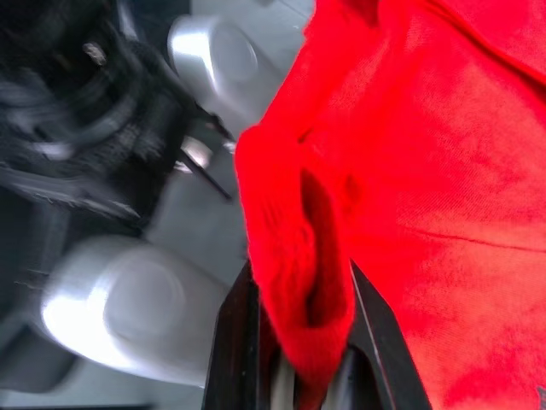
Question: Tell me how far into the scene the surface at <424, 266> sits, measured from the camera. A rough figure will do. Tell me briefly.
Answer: Maybe 10 cm.

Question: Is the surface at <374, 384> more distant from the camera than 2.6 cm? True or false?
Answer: True

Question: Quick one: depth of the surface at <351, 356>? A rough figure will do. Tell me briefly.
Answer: Approximately 6 cm.

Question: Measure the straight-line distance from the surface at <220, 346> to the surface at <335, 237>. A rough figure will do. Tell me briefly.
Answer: Roughly 3 cm.

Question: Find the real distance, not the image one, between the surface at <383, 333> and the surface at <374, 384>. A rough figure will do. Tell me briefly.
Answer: About 1 cm.

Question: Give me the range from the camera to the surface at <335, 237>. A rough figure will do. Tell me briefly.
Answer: Maybe 7 cm.

